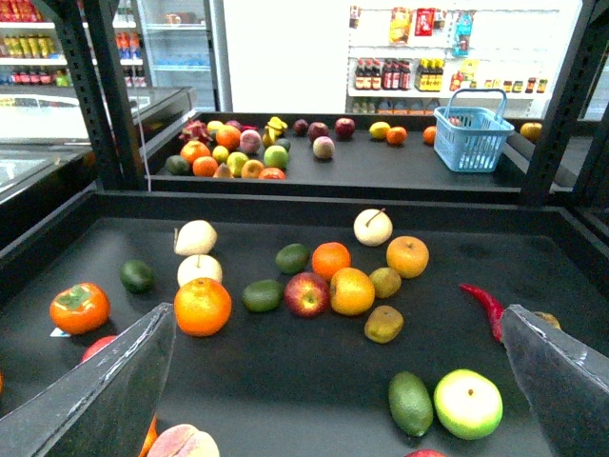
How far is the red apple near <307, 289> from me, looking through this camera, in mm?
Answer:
687 mm.
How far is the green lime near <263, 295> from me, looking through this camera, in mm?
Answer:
696 mm.
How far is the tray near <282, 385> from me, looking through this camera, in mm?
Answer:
578 mm.
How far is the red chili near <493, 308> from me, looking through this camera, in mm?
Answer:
695 mm.
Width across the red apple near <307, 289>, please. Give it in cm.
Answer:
8.4 cm.
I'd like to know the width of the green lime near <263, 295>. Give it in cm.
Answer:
7.4 cm.
